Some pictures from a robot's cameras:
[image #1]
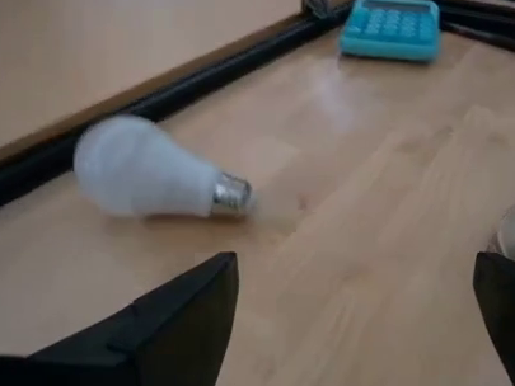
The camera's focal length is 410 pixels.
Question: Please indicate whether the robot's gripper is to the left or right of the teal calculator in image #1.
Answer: left

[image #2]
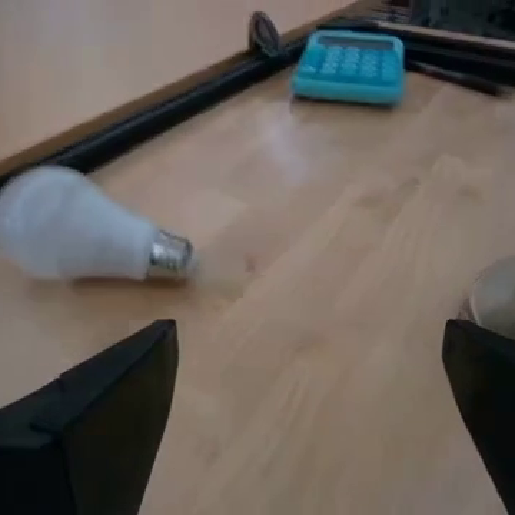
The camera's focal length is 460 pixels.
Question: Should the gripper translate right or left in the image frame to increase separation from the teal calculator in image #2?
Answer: left

